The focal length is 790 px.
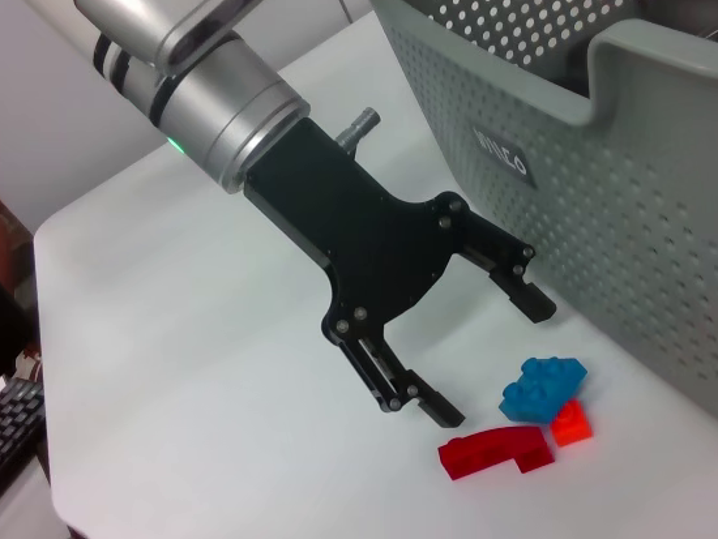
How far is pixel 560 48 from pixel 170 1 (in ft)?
1.003

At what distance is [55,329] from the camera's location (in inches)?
24.02

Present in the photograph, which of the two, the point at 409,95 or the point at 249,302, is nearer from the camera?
the point at 249,302

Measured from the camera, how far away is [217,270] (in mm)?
568

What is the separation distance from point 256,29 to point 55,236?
0.273 meters

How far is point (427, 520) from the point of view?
0.350 meters

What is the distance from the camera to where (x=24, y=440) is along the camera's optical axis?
0.836m

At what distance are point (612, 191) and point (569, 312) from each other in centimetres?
14.2

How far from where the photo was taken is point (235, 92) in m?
0.314

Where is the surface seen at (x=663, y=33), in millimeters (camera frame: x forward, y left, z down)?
(189, -72, -56)

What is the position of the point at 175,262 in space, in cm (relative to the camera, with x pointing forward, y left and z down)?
(60.1, 13.9, -0.5)

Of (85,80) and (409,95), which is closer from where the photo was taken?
(409,95)

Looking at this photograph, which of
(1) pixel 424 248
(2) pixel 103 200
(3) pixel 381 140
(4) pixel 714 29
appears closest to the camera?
(1) pixel 424 248

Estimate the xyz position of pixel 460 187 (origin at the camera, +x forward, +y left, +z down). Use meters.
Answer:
(0.508, -0.065, -0.053)

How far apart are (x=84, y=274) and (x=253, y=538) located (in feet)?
1.121

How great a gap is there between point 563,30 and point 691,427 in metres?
0.289

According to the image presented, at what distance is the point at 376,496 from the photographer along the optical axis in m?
0.370

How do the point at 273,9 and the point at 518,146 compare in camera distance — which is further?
the point at 273,9

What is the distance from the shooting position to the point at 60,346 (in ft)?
1.936

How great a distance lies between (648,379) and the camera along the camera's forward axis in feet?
1.148

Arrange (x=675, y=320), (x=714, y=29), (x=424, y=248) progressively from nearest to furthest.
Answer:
(x=675, y=320)
(x=424, y=248)
(x=714, y=29)

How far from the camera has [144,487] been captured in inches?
17.52

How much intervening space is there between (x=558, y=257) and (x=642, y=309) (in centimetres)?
5.9
